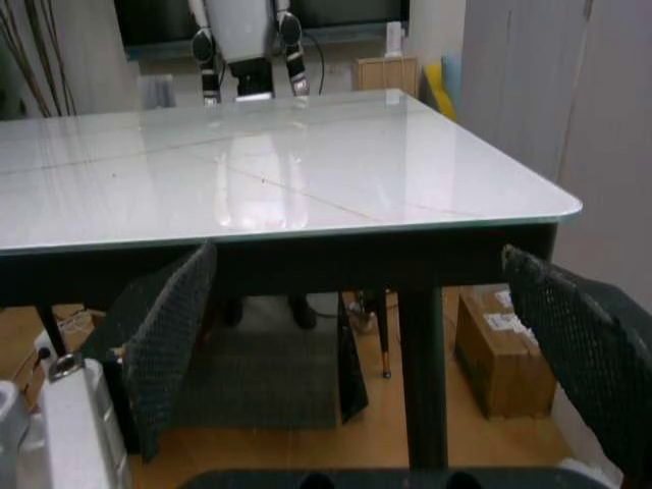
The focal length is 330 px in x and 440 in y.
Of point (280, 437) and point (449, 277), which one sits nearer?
point (449, 277)

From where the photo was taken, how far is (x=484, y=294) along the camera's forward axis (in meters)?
1.197

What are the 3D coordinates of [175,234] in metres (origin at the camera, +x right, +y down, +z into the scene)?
(-0.105, -0.004, 0.232)

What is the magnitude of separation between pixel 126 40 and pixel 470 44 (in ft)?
7.103

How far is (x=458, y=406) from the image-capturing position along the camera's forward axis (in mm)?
1085

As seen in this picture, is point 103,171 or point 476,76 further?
point 476,76

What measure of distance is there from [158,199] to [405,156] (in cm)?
24.5

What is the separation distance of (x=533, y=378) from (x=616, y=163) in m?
0.500

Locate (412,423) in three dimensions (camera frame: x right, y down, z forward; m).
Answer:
(0.099, 0.153, 0.369)

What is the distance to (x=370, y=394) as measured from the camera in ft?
3.780

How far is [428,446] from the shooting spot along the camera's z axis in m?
0.366

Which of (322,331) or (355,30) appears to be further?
(355,30)

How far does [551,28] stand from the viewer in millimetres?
973

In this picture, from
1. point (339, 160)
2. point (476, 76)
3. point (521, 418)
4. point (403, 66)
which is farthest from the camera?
point (403, 66)

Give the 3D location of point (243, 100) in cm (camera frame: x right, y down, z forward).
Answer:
(-23.7, -31.4, 96.8)

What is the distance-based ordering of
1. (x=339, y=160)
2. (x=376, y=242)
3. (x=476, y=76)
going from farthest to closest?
(x=476, y=76)
(x=339, y=160)
(x=376, y=242)

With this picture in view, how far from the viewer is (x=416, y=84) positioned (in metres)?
2.161

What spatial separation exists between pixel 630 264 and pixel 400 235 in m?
0.825

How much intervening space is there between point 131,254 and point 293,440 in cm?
92.6

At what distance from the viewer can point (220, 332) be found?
128.3cm

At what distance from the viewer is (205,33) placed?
1.029m

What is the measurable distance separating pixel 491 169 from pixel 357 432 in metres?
0.901

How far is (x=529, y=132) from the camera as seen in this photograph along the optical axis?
3.587ft
